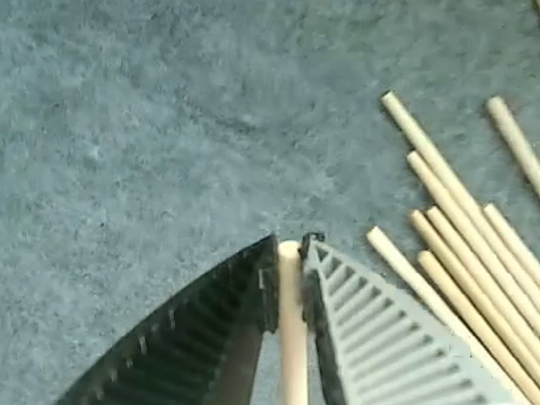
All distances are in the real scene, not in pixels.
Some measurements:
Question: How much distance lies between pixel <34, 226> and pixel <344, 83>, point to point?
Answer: Going straight from pixel <34, 226> to pixel <344, 83> covers 13.1 cm.

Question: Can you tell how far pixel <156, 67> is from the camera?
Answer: Pixel <156, 67> lies at roughly 22.1 cm from the camera.

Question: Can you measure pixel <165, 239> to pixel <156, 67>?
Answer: The segment joining pixel <165, 239> and pixel <156, 67> has a length of 6.6 cm.

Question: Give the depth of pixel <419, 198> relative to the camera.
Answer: Pixel <419, 198> has a depth from the camera of 22.4 cm.

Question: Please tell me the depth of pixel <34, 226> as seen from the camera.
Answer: Pixel <34, 226> lies at roughly 23.7 cm from the camera.

